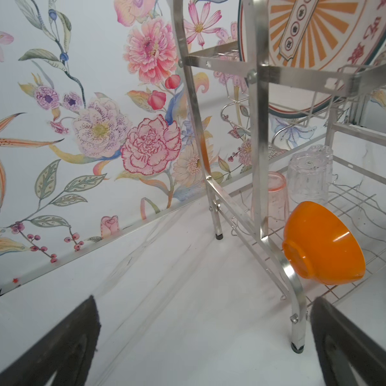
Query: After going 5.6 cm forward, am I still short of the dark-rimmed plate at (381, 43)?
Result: yes
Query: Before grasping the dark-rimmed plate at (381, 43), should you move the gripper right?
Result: yes
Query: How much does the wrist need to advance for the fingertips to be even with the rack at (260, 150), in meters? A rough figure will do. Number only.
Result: 0.13
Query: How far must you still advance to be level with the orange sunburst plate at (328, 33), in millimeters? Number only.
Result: 182
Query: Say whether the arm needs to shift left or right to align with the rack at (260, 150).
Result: right
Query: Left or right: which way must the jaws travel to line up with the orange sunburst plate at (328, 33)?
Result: right
